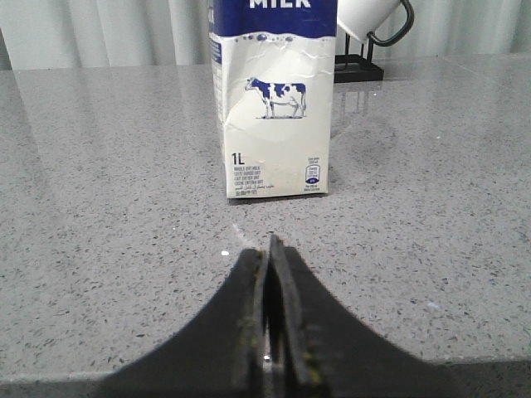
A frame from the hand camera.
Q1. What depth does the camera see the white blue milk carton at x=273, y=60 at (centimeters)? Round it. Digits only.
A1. 25

